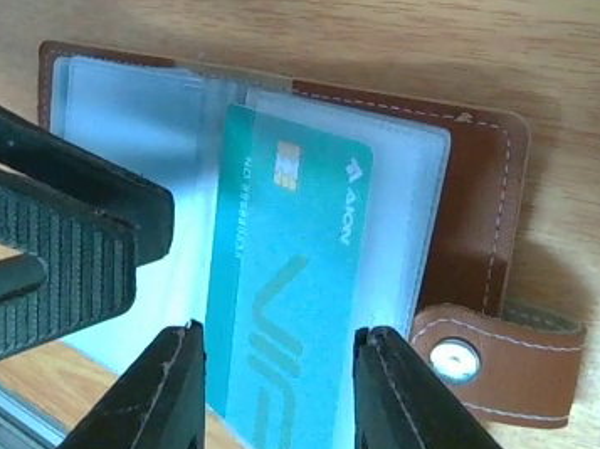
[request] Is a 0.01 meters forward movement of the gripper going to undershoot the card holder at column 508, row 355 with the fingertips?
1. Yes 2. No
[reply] 1
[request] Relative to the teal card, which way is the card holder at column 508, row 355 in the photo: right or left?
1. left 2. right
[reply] 2
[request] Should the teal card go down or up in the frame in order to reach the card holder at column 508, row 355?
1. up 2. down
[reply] 2
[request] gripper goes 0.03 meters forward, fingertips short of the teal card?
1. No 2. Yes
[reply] 2
